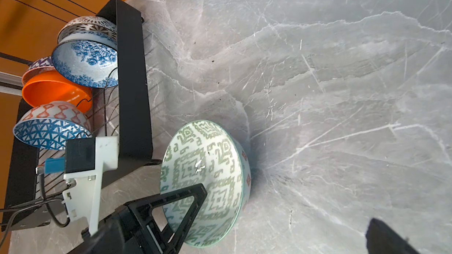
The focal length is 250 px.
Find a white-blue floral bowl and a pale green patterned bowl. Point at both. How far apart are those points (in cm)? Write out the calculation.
White-blue floral bowl: pixel (84, 60), depth ≈ 46.7 cm
Pale green patterned bowl: pixel (204, 157), depth ≈ 29.5 cm
Gap across the image ≈ 28.5 cm
Depth gap = 46.7 − 29.5 = 17.2 cm
Total distance = √(gap across the image² + depth gap²) = √(28.5² + 17.2²) = 33.3 cm
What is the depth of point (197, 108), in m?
0.36
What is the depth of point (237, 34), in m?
0.35
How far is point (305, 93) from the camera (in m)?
0.28
